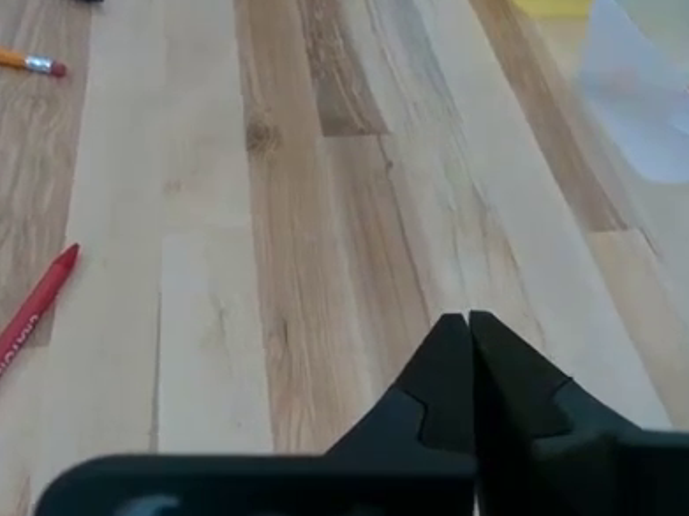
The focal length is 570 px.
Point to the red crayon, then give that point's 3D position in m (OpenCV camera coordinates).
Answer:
[6, 337], at (-0.138, 0.033, 0.248)

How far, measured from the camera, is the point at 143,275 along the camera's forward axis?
27.3cm

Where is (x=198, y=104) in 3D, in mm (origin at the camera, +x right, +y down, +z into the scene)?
(-84, -90, 341)

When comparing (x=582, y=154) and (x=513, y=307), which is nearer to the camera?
(x=513, y=307)

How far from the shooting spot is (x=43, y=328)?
0.839 ft

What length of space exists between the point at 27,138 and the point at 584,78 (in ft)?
1.126

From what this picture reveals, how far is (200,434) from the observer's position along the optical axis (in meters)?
0.235

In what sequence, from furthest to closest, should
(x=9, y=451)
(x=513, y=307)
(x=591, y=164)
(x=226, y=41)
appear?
(x=226, y=41) > (x=591, y=164) > (x=513, y=307) > (x=9, y=451)

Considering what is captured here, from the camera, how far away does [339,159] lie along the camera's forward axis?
32.4 centimetres

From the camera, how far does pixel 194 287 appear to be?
27.2 centimetres

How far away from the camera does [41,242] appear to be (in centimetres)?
28.0

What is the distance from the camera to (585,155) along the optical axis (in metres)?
0.342

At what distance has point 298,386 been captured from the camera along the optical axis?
0.815 ft

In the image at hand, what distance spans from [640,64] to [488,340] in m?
0.295

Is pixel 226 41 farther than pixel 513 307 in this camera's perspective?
Yes

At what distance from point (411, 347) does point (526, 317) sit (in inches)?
2.40

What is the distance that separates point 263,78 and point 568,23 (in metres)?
0.242

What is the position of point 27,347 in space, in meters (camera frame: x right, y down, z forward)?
(-0.131, 0.037, 0.250)
